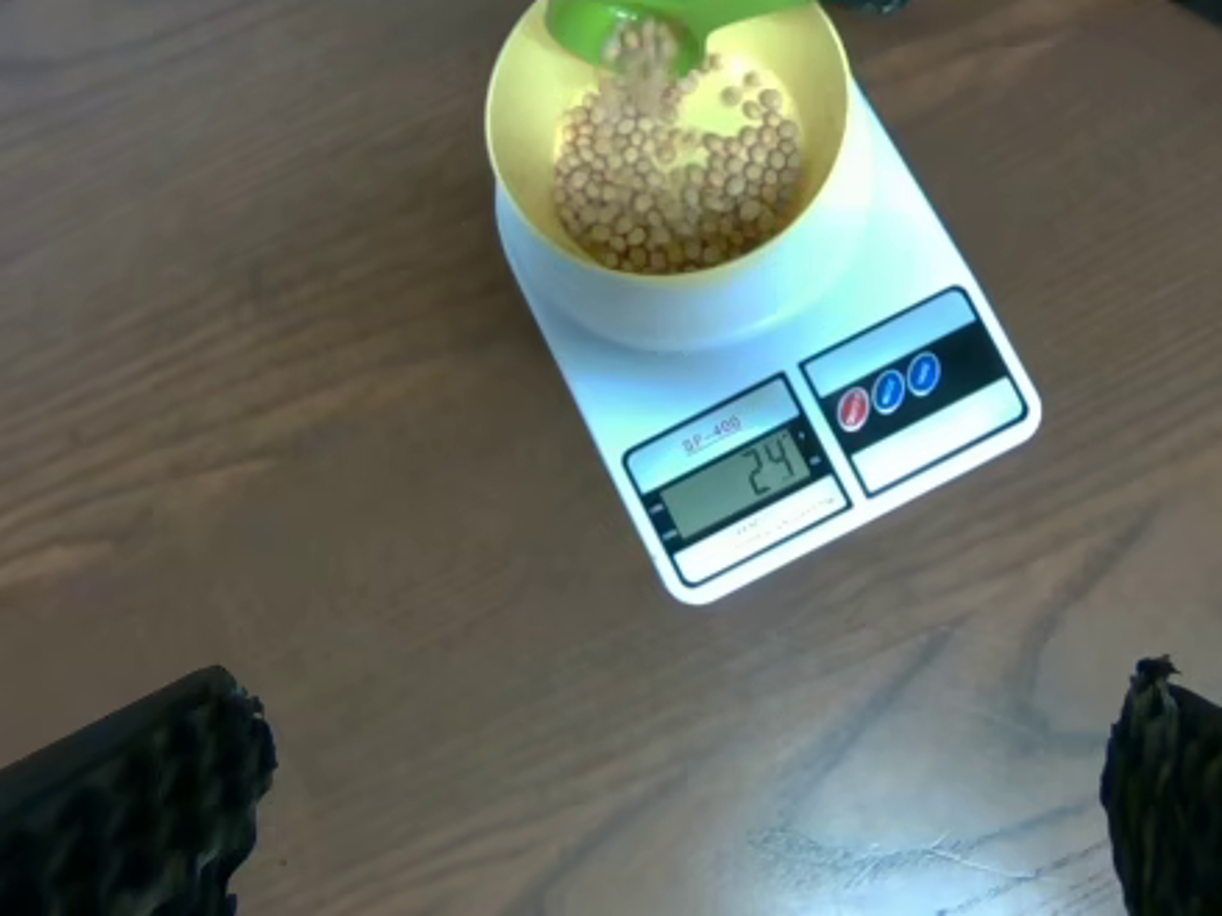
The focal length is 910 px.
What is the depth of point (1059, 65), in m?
0.370
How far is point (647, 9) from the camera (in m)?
0.248
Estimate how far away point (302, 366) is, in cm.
37.1
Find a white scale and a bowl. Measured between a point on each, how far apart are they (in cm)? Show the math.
White scale: pixel (772, 438), depth ≈ 32.9 cm
Bowl: pixel (672, 313), depth ≈ 29.2 cm
Difference across the image ≈ 5.4 cm
Depth difference = 32.9 − 29.2 = 3.7 cm
Total distance = √(difference across the image² + depth difference²) = √(5.4² + 3.7²) = 6.5 cm
